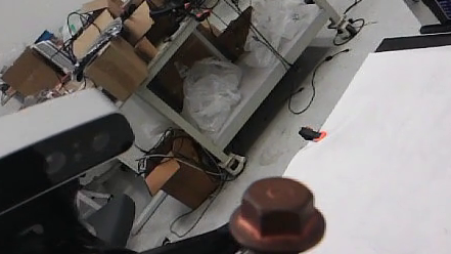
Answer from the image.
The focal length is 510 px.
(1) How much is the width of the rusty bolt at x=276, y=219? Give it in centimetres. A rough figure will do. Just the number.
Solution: 2
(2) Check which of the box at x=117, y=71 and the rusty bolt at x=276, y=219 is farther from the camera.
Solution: box
